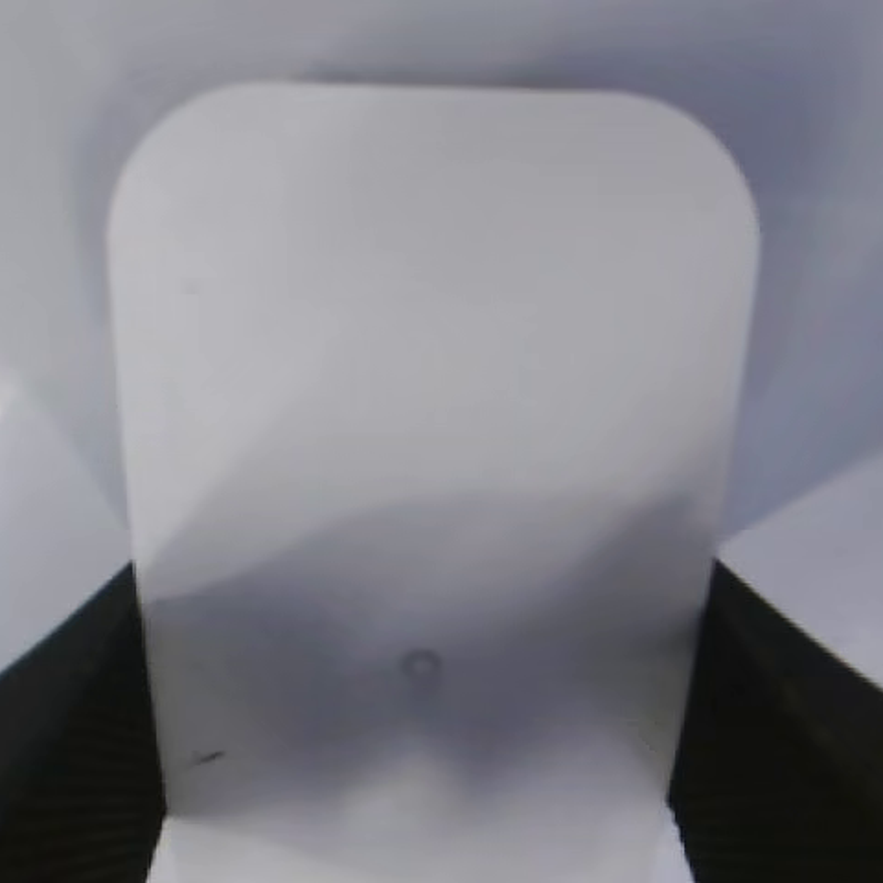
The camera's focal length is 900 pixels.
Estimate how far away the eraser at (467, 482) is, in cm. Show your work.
Actual size ≈ 6.0 cm
Endpoints: (127, 482), (723, 482)
Size in pixels = 723 − 127 = 596 px
Distance from the camera = focal length × actual size / size in pixels = 900 × 6.0 / 596 = 9.1 cm
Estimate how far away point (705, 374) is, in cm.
8.8
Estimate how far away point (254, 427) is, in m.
0.089
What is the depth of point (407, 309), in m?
0.086
